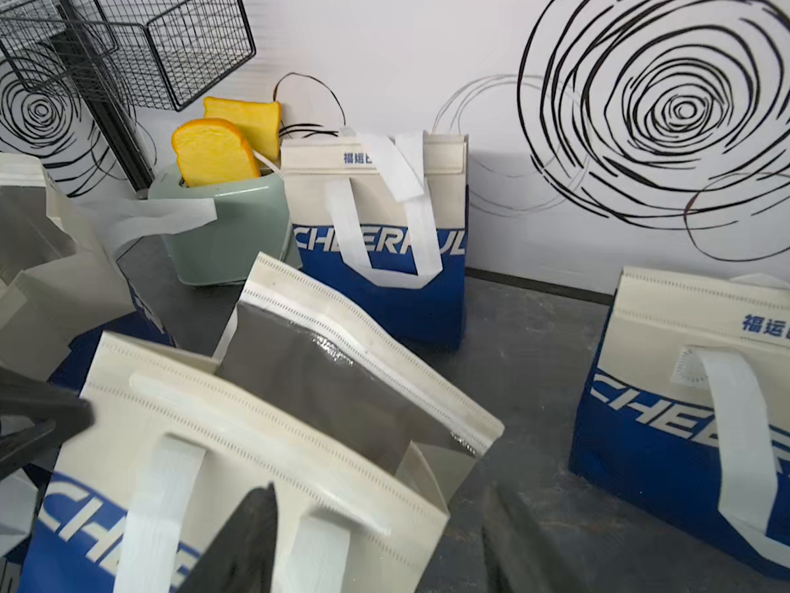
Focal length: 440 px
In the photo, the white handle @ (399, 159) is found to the right of the gripper.
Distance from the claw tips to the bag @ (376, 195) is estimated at thirty-seven centimetres.
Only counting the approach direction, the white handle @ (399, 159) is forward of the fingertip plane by thirty-three centimetres.
